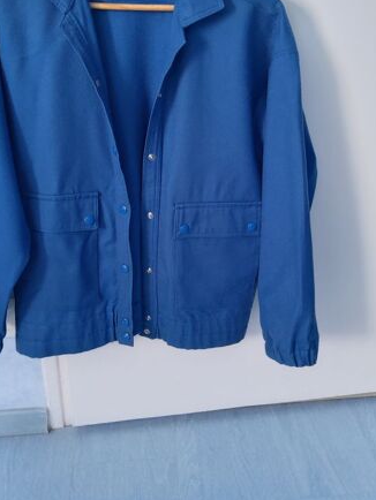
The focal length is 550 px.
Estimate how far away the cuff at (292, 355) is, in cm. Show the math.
Edge pixels: (265, 354), (317, 357)
True span ≈ 10.2 cm
Apparent span = √((317 - 265)² + (357 - 354)²) = 52 px
Distance = focal length · true span / apparent span = 550 · 10.2 / 52 = 107.9 cm
